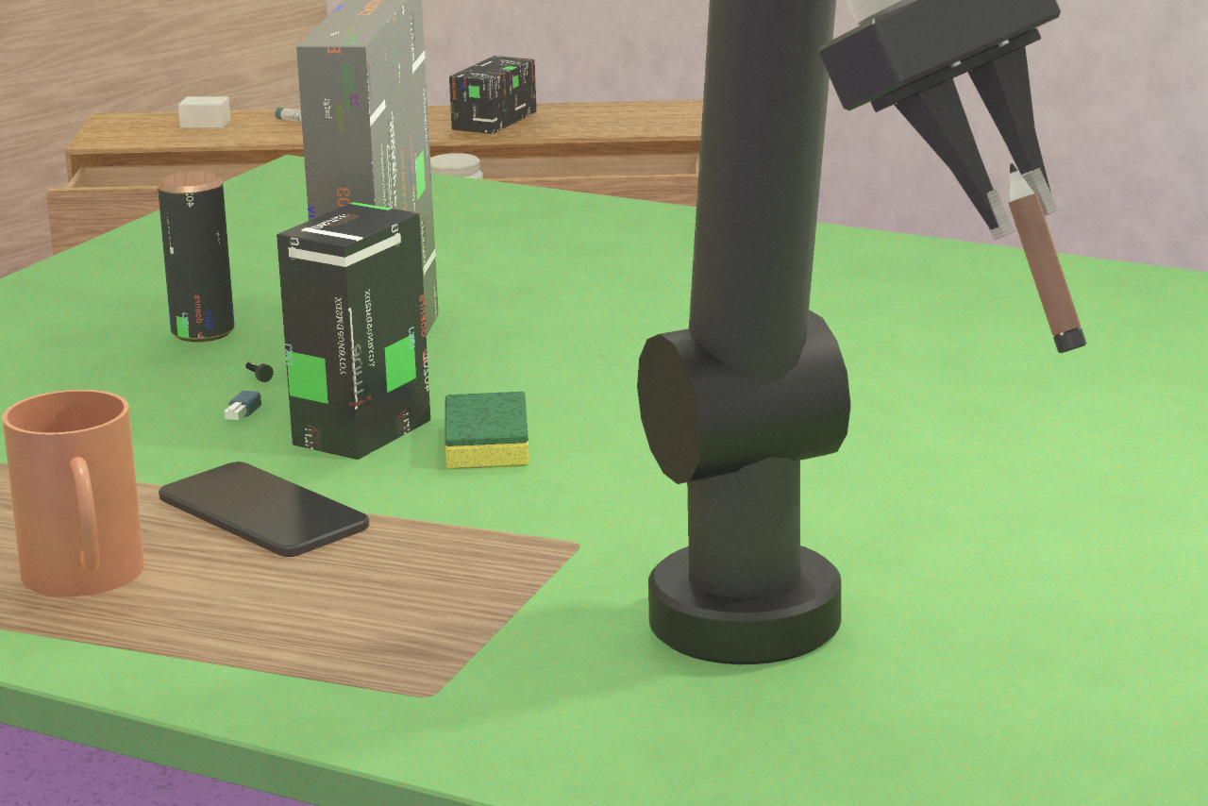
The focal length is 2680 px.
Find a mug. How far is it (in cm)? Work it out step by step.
Position in the image: (74, 492)
Edges: (63, 391), (83, 595)
Size in pixels = √((83 − 63)² + (595 − 391)²) = 205 px
Real size ≈ 14.0 cm
Distance = focal length × real size / size in pixels = 2680 × 14.0 / 205 = 183.0 cm
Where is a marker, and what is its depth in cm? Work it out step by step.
Position in the image: (1045, 264)
Edges: (1011, 163), (1072, 349)
Size in pixels = √((1072 − 1011)² + (349 − 163)²) = 196 px
Real size ≈ 9.5 cm
Distance = focal length × real size / size in pixels = 2680 × 9.5 / 196 = 129.9 cm
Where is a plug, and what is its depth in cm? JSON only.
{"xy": [243, 405], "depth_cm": 205.5}
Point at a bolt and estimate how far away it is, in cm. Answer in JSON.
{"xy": [260, 371], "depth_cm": 212.4}
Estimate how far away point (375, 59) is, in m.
2.006
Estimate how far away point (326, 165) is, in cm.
201.0
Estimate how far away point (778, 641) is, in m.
1.631
